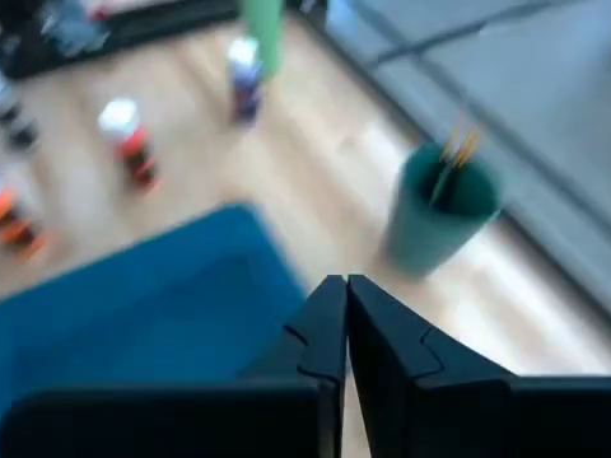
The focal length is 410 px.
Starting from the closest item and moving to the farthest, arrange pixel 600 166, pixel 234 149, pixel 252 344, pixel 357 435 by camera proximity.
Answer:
1. pixel 357 435
2. pixel 252 344
3. pixel 234 149
4. pixel 600 166

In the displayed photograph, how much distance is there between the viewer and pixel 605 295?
41.4cm

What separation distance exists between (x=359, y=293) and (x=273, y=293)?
32.1 centimetres

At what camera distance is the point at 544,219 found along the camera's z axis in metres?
1.55

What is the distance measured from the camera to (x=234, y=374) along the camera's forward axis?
1.196 ft

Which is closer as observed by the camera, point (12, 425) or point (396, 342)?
point (12, 425)

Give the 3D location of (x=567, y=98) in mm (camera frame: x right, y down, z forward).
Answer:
(1257, -627, 1937)

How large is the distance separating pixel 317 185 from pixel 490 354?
0.25 metres

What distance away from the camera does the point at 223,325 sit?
388mm

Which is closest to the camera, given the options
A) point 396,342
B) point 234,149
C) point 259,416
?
point 259,416

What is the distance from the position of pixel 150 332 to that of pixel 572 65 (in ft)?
8.08

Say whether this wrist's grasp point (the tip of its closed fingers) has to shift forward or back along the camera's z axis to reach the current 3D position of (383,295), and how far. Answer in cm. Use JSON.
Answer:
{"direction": "back", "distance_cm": 1.7}

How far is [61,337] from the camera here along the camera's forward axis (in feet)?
1.22

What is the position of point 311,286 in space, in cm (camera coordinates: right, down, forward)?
(0.6, 5.8, 41.5)

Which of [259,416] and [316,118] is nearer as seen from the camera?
[259,416]

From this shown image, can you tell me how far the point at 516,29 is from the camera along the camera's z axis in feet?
7.22

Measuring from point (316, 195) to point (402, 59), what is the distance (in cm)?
177.0

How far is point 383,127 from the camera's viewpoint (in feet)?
1.76

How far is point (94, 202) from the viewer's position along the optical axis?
1.460ft

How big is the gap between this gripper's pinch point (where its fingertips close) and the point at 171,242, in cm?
29.1

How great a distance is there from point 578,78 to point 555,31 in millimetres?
395

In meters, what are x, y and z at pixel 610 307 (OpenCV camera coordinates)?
(0.307, 0.079, 0.406)

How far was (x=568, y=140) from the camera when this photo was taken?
1787mm

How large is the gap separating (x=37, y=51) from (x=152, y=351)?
41.6 centimetres

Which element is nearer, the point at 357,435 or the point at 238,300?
the point at 357,435

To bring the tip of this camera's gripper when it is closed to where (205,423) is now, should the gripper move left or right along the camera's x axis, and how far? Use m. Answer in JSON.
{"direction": "left", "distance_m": 0.021}

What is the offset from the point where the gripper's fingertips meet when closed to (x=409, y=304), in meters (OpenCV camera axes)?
(0.091, 0.058, 0.302)
